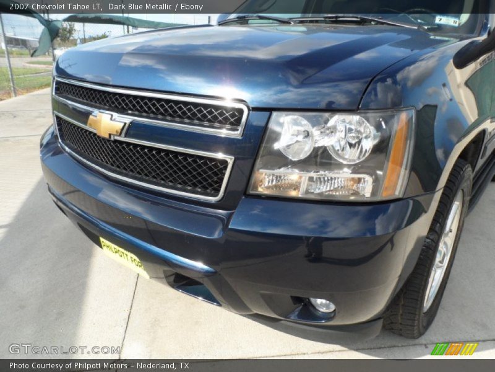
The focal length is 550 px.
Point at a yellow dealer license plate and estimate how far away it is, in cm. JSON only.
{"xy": [123, 256], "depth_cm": 225.3}
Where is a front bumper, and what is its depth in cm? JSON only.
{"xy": [254, 245], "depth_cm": 181.0}
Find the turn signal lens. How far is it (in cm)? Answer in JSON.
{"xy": [396, 159], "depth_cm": 178.8}
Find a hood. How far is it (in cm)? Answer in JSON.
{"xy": [250, 62], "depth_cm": 189.5}
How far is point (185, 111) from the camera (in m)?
1.935
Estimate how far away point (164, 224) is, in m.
1.958
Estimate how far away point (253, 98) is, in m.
1.826
